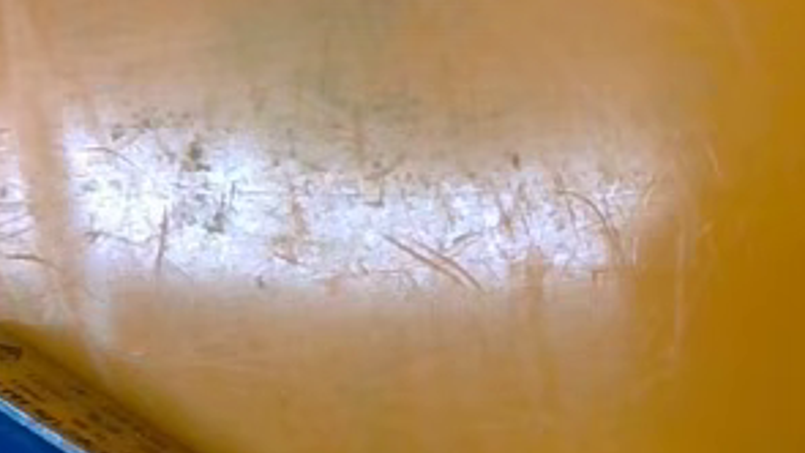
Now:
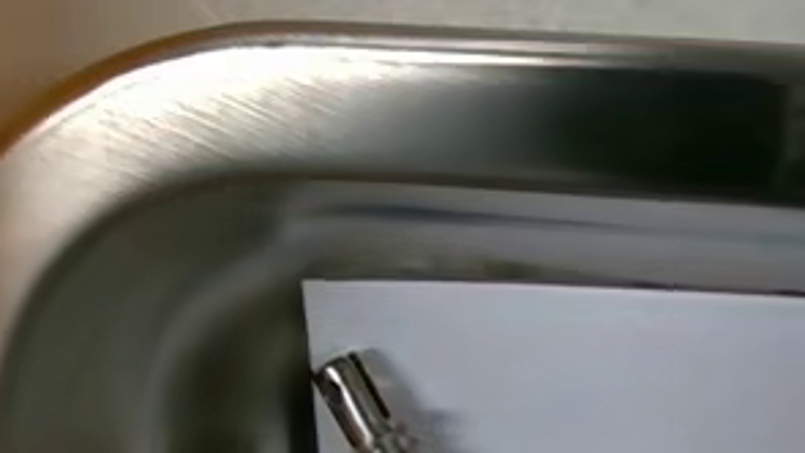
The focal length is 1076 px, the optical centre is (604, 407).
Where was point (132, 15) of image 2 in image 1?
out of view
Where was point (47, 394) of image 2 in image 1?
out of view
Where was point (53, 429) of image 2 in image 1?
out of view
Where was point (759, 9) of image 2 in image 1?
out of view
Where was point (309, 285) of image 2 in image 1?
out of view
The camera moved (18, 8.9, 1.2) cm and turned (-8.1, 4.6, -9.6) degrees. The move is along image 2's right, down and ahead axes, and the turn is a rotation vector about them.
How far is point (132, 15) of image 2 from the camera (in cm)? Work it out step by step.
Match in image 1: out of view, so can't triangulate
Estimated depth: about 10.9 cm
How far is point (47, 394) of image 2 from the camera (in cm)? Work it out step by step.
Match in image 1: out of view, so can't triangulate
Estimated depth: about 9.4 cm
